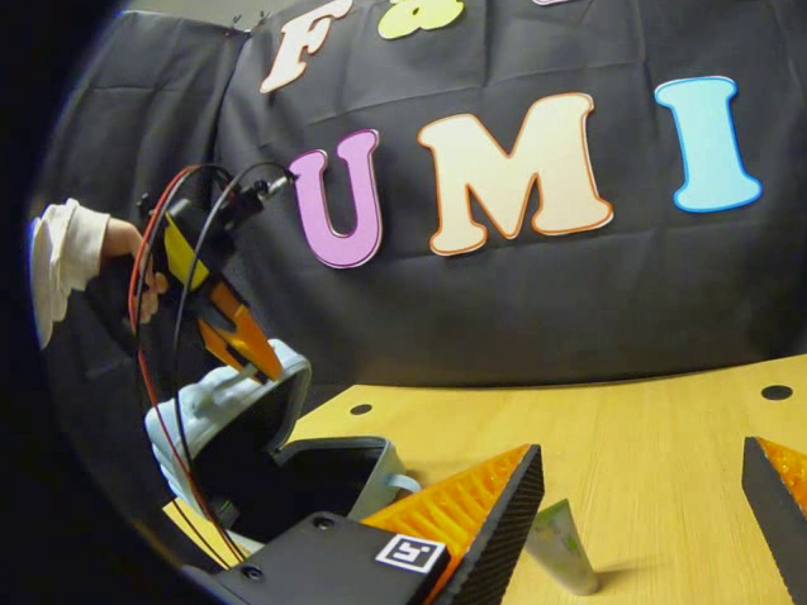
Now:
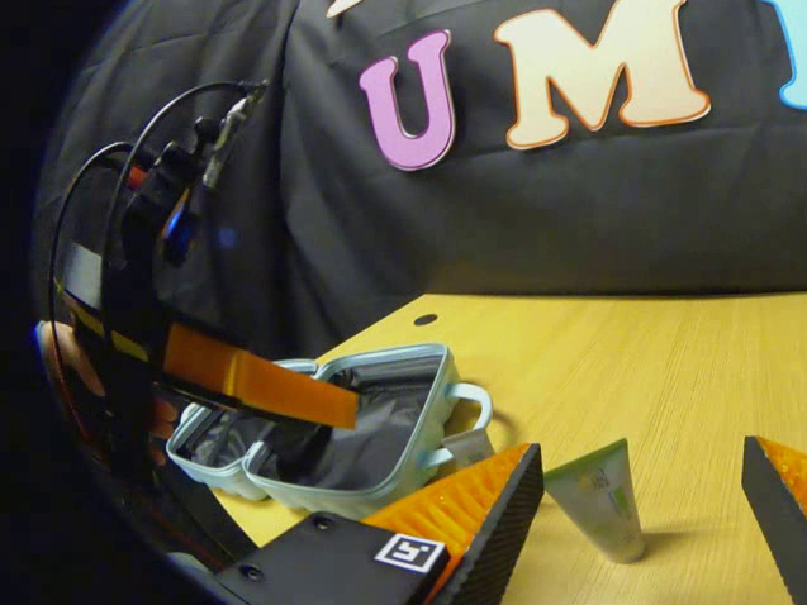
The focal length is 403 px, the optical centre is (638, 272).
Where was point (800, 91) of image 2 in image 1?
[691, 195]
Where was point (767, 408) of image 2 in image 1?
[680, 470]
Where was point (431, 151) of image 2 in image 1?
[359, 252]
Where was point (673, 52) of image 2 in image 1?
[580, 162]
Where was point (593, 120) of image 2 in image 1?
[509, 229]
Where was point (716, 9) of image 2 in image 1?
[620, 115]
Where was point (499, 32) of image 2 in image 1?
[423, 134]
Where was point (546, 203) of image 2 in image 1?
[468, 302]
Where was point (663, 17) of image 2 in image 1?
[572, 125]
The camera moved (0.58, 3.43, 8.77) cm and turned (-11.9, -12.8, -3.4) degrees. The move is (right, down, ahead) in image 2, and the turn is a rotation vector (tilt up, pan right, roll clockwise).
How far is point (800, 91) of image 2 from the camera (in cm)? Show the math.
In image 1: (691, 195)
Lens distortion: too large to triangulate
Estimated depth ≈ 55.5 cm
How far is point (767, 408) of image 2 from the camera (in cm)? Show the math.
In image 1: (680, 470)
Lens distortion: too large to triangulate
Estimated depth ≈ 41.4 cm
